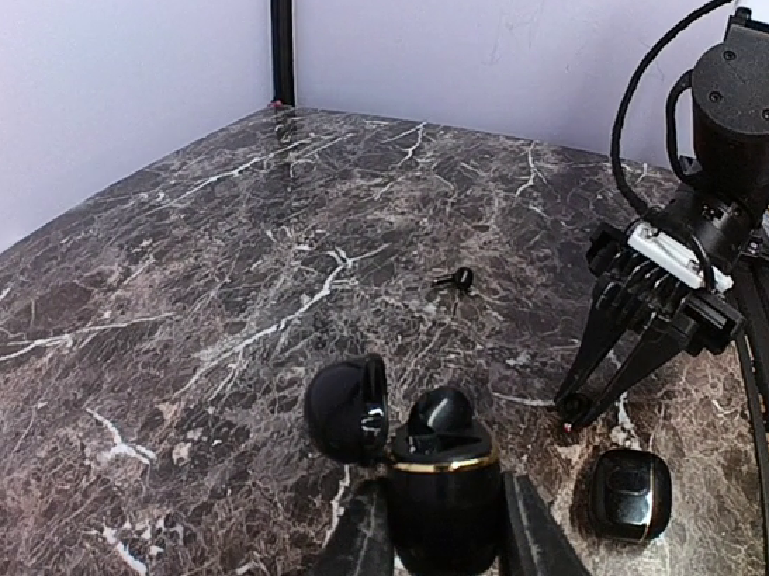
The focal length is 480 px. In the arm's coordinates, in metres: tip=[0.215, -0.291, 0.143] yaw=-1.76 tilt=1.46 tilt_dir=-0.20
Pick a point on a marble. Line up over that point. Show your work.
Marble: pixel (170, 315)
Where the gripper would land: (447, 499)
Error right in the picture ~ -0.201 m
Error up in the picture ~ 0.203 m
Picture right, in the arm's axes = (cos(yaw), sin(yaw)) = (cos(-1.76), sin(-1.76)) = (-0.188, -0.982)
Picture up, in the arm's axes = (-sin(yaw), cos(yaw)) = (0.982, -0.188)
Move = error right * picture right + error up * picture up = -0.201 * (-0.188, -0.982) + 0.203 * (0.982, -0.188) = (0.237, 0.159) m
Target = tip + move = (0.215, -0.291) + (0.237, 0.159) = (0.452, -0.132) m
Length of the move = sqrt(0.237**2 + 0.159**2) = 0.285 m
Lined up before moving (within 0.02 m)? 0.285 >= 0.02, so no
